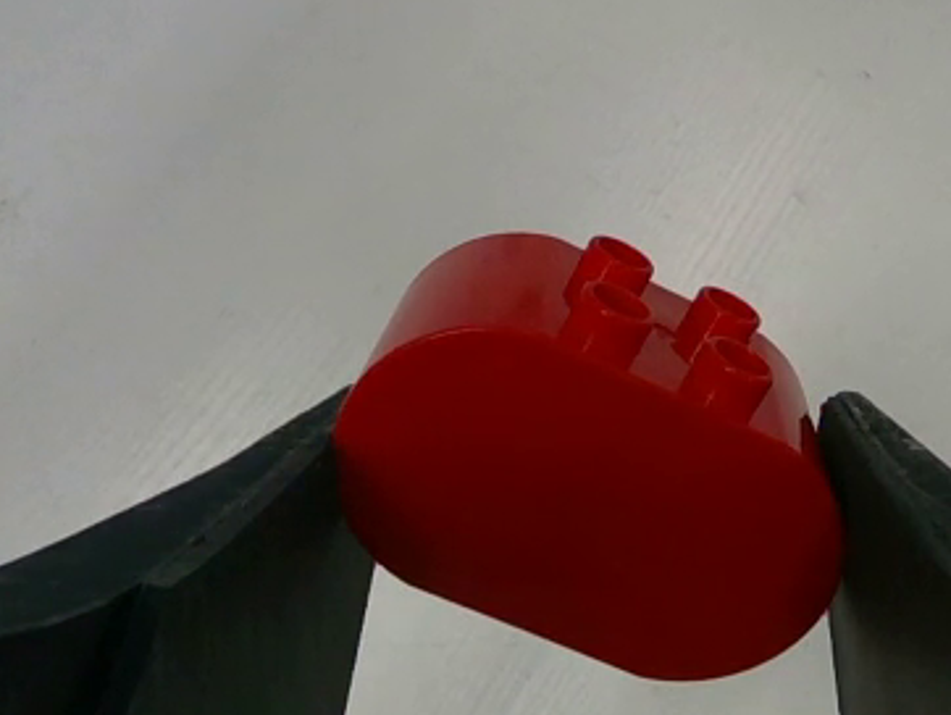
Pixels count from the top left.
<question>Is the red oval lego near (592, 484)'s width under 1in?</question>
<answer>no</answer>
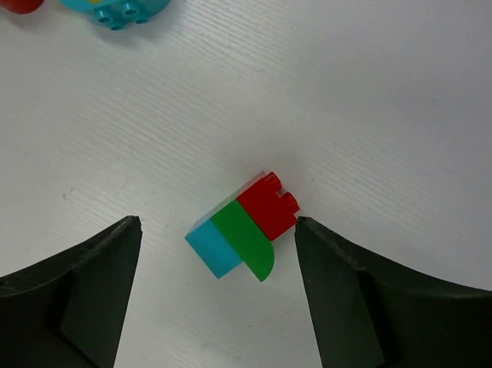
<question>Is the red lego near (273, 209)'s width under 2in?</question>
<answer>yes</answer>
